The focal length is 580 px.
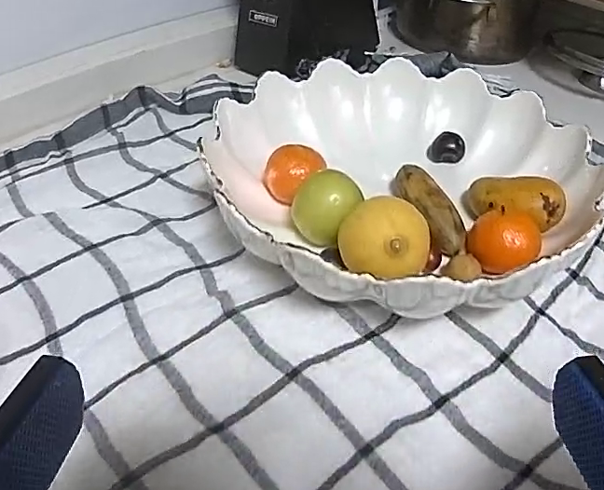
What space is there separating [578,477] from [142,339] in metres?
0.254

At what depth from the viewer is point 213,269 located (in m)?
0.377

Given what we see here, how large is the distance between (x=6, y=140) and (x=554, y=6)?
72.2cm

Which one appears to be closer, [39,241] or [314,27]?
[39,241]

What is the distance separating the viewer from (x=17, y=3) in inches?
18.30

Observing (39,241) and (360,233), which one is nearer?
(360,233)

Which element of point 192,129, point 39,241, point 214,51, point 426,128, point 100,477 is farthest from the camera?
point 214,51

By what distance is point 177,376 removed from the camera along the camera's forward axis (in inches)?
12.15

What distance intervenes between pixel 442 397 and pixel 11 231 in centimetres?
32.4

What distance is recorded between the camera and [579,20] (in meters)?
0.708

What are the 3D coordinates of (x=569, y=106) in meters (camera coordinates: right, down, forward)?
(0.309, -0.156, 0.598)

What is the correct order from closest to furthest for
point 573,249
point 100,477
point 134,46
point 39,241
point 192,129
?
point 100,477
point 573,249
point 39,241
point 192,129
point 134,46

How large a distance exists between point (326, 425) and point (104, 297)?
0.165 m

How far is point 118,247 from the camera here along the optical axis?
1.285ft

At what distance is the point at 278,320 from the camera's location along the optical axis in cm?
34.4

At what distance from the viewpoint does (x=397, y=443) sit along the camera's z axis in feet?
0.909

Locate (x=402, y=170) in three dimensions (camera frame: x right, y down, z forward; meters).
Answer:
(0.074, -0.054, 0.418)

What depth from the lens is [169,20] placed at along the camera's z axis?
59.8 cm

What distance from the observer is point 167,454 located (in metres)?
0.269

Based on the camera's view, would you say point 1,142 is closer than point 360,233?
No

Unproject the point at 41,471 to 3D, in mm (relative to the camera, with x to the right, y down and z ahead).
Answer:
(-47, 42, 91)

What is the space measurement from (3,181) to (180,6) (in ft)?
0.957

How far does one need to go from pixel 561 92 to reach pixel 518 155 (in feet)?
0.846
